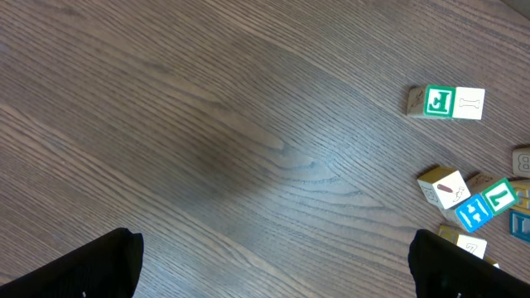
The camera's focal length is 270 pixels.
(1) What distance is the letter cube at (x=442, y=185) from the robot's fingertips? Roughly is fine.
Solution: Around 10 inches
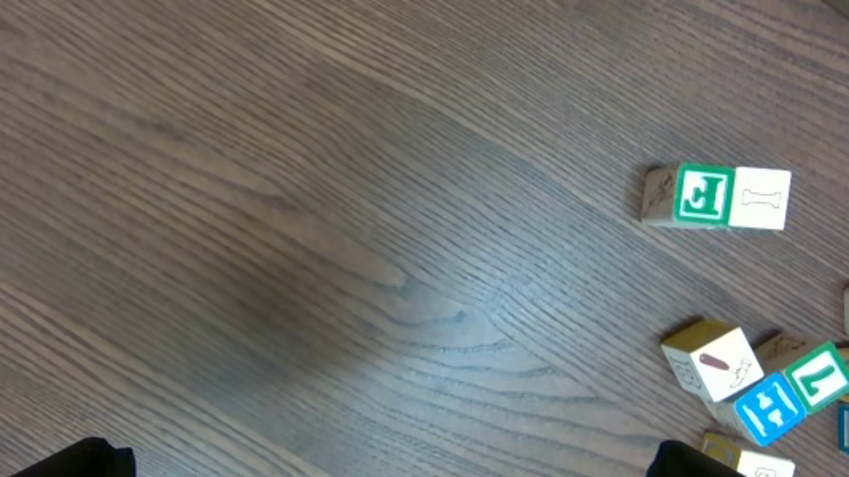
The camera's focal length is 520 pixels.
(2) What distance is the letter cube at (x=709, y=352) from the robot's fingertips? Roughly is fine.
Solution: Around 10 inches
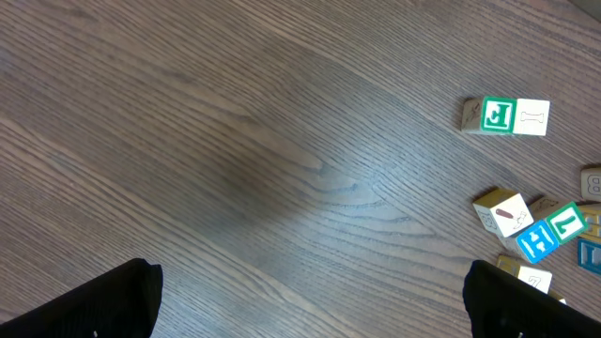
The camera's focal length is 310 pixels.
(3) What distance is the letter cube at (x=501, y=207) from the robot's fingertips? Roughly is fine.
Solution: Around 10 inches
